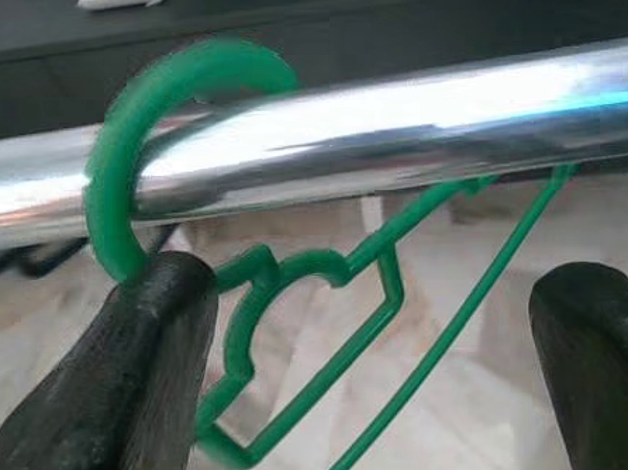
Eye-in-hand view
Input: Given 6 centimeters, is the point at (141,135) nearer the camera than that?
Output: no
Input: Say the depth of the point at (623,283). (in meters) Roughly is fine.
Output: 0.09 meters
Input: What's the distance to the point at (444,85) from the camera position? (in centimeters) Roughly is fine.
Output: 10 centimeters
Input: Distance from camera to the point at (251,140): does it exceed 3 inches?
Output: yes
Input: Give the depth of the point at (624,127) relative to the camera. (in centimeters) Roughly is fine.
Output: 9 centimeters
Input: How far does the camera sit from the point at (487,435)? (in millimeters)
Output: 884 millimeters
